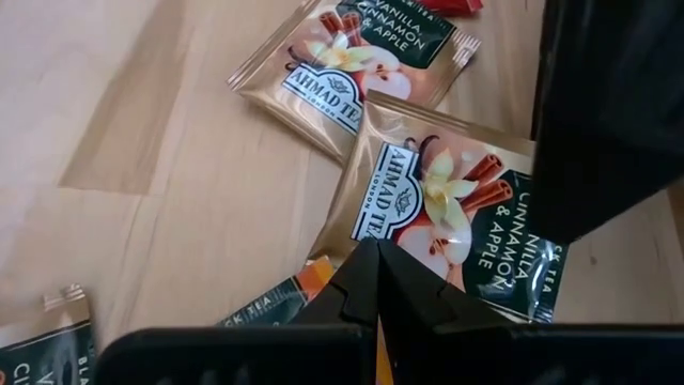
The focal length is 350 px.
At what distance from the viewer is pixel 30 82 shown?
12.5cm

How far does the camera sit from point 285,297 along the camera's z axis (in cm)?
10.3

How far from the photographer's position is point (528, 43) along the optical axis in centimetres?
14.1

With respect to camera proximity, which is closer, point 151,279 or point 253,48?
point 151,279

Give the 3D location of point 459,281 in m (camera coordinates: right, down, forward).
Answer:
(0.033, 0.027, 0.104)

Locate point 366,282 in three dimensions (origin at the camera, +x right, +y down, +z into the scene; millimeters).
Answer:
(4, 19, 74)

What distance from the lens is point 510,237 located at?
0.106 m

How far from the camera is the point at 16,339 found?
0.098m

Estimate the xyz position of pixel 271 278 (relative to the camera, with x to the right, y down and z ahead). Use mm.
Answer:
(-24, 26, 107)

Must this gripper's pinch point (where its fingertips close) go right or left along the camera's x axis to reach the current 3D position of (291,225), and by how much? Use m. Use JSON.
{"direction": "left", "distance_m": 0.029}

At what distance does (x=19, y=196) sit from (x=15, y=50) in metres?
0.060

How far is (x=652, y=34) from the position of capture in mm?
52

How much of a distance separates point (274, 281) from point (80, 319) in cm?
5.7

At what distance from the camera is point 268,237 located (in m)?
0.111

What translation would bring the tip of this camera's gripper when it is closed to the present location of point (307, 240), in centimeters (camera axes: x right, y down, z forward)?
(-2.4, -0.3, 0.2)

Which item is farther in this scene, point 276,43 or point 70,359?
point 276,43

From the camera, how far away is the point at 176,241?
110 mm

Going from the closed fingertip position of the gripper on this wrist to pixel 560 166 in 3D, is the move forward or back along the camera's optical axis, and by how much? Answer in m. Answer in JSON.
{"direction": "back", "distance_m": 0.037}

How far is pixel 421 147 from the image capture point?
0.356ft

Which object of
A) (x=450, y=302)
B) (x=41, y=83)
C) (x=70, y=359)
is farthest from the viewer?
(x=41, y=83)

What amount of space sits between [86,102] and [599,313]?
18.9 cm

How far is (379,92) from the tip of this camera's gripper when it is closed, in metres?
0.053

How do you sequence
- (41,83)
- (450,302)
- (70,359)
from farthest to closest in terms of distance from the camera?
(41,83), (70,359), (450,302)

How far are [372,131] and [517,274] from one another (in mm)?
63

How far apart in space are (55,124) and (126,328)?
0.077 metres

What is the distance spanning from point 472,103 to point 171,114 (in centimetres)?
11.1
